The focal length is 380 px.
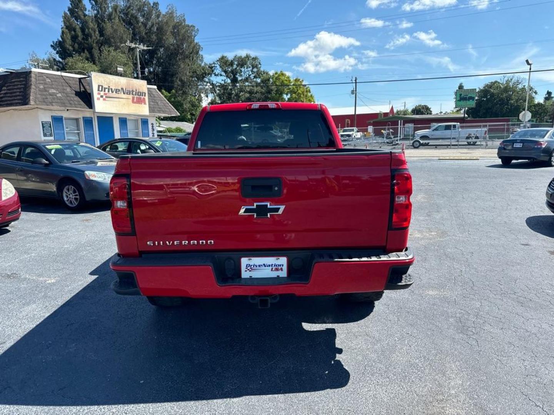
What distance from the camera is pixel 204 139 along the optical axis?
14.3 feet

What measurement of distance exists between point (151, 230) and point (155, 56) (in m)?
52.1

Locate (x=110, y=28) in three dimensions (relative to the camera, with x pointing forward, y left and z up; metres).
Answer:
(43.44, 19.00, 20.54)

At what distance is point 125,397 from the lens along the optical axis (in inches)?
101

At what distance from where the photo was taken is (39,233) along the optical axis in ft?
22.1

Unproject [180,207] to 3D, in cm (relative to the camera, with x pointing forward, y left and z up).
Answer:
(267, 68, 0)

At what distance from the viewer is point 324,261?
2.69m

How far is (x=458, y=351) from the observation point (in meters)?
3.05

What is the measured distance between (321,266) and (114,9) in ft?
173

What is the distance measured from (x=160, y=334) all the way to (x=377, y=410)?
1943mm

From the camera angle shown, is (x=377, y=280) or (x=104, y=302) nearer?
(x=377, y=280)

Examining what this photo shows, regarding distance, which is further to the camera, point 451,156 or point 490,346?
point 451,156

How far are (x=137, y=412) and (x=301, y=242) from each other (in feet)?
5.06

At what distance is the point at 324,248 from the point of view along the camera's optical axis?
281 centimetres

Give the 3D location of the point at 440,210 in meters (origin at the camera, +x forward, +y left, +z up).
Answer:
(8.04, -3.46, -0.07)

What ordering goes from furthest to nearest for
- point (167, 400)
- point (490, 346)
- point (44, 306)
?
point (44, 306) > point (490, 346) > point (167, 400)

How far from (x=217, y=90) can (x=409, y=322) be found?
187ft

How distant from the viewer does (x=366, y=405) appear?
8.13 feet

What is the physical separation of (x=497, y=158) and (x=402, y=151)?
20.0 metres

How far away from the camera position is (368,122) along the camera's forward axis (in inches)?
2454

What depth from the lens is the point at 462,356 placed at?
2.98 meters

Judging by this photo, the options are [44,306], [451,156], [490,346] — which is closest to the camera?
[490,346]

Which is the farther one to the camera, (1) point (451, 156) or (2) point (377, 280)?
(1) point (451, 156)
